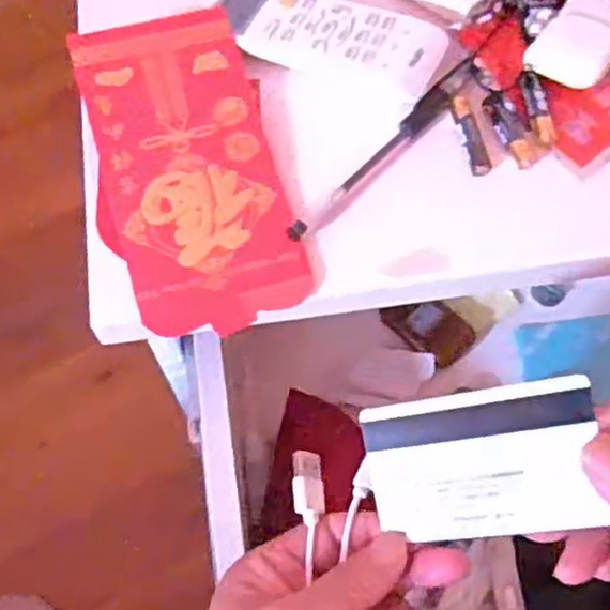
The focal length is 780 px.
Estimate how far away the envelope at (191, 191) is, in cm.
38.7
